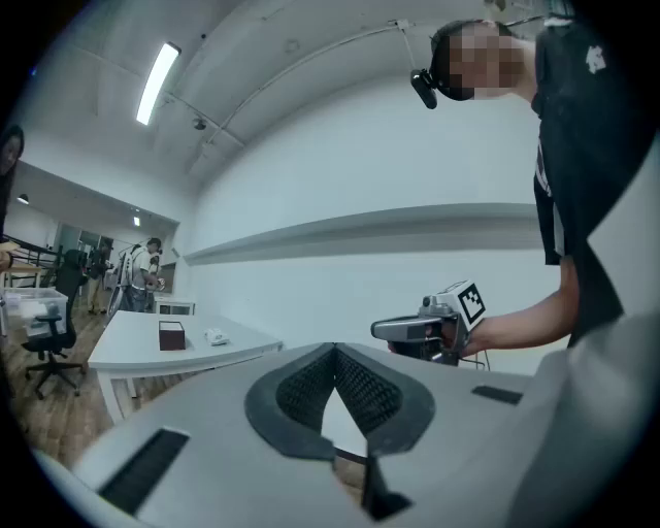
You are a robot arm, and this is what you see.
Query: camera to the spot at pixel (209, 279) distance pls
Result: The depth is 171.0 centimetres.
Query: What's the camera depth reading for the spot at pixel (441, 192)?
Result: I'd say 58.2 centimetres.
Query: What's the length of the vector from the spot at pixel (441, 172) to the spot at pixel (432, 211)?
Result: approx 22.2 centimetres
